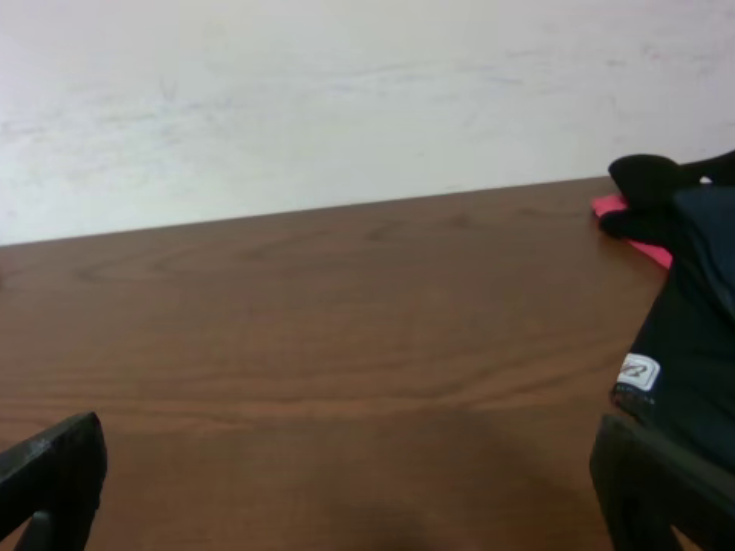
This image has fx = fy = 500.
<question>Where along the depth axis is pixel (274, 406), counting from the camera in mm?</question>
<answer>340 mm</answer>
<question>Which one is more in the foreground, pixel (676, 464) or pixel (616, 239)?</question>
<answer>Pixel (676, 464)</answer>
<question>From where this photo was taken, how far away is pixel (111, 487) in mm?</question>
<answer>295 mm</answer>
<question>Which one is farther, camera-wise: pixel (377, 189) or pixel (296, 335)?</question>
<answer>Pixel (377, 189)</answer>
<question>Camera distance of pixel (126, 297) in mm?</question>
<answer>487 mm</answer>
